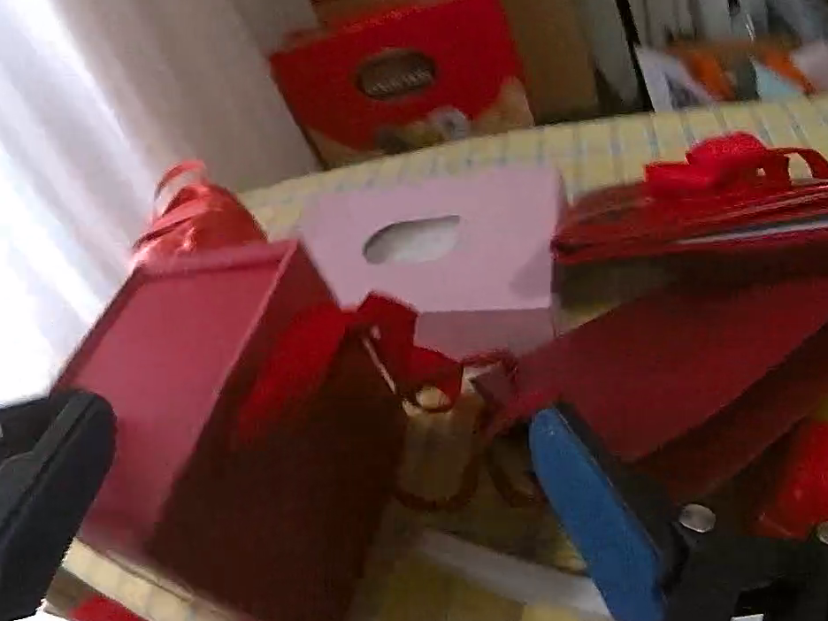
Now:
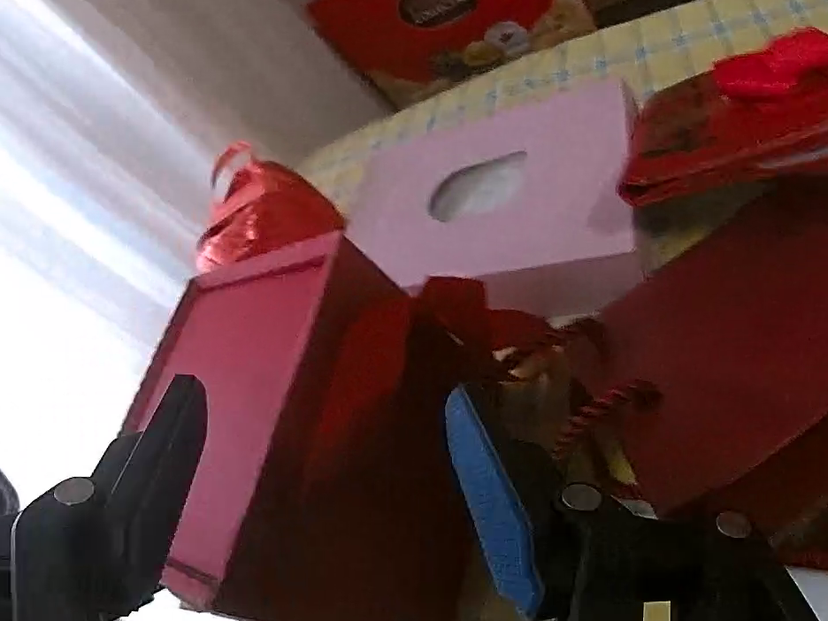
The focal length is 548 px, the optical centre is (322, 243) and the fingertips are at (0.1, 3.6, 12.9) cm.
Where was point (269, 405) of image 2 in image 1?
[208, 388]
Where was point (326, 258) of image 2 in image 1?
[282, 258]
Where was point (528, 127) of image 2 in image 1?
[465, 197]
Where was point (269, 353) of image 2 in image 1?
[210, 342]
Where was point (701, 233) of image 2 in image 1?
[609, 306]
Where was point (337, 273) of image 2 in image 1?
[289, 274]
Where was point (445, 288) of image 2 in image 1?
[381, 309]
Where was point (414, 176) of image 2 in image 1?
[349, 223]
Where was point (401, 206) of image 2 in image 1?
[334, 247]
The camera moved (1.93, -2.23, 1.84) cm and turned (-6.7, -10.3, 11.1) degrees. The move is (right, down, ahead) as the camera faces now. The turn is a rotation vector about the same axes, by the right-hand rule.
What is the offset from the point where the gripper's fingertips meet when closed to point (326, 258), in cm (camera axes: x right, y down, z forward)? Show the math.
Same point in image 1: (282, 258)
Lens distortion: small
With the camera's turn undone = (282, 258) rotated by (6.7, 10.3, -11.1) degrees = (378, 192)
Parallax in y = 192 − 258 = -66 px
Pixels from centre = 192 − 243 = -51 px
Depth = (focal length × move down − pixels from centre × move ahead) ÷ parallax = (548 × (-2.23) − (-51) × 1.84) ÷ (-66) = (-1222.04 − (-93.84)) ÷ (-66) = -1128.2 ÷ (-66) = 17.1 cm
Right of the camera = (x − centre x) × depth ÷ focal length = (326 − 322) × 17.1 ÷ 548 = 0.1 cm
Down from the camera = (y − centre y) × depth ÷ focal length = (258 − 243) × 17.1 ÷ 548 = 0.5 cm
Offset = (right, down, depth) − fingertips = (0.1, 0.5, 17.1) − (0.1, 3.6, 12.9) = (0.0, -3.1, 4.2) cm
If I closed now, would that point be between the fingertips? no
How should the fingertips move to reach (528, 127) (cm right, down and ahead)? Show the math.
Same point in image 1: (465, 197)
Lens distortion: too large to triangulate
Depth ≈ 26.9 cm
Right of the camera ≈ 10.8 cm
Down from the camera ≈ -6.1 cm
Offset = (right, down, depth) − fingertips = (10.8, -6.1, 26.9) − (0.1, 3.6, 12.9) = (10.7, -9.7, 14.0) cm
If I closed now, would that point be between the fingertips? no
